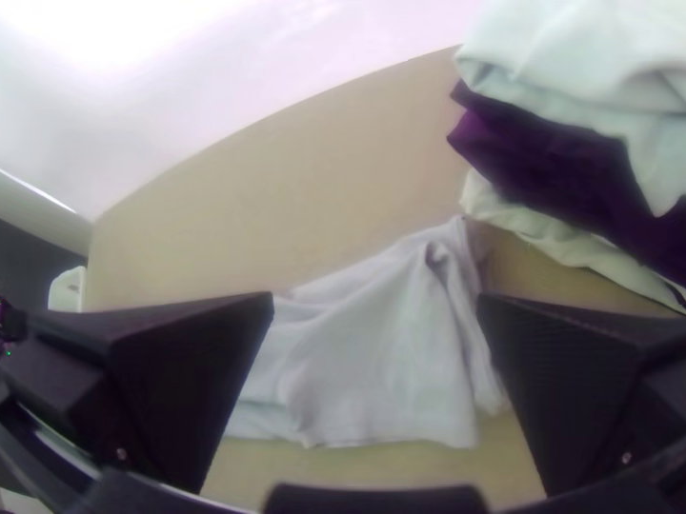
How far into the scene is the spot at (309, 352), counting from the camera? Around 27.7cm.
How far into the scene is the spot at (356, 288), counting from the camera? Around 29.2cm.
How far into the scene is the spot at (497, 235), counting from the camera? Around 26.9cm.
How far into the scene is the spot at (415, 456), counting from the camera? Around 25.0cm.
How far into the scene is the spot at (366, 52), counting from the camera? Around 43.0cm.
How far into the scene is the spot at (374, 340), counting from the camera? Around 26.3cm.
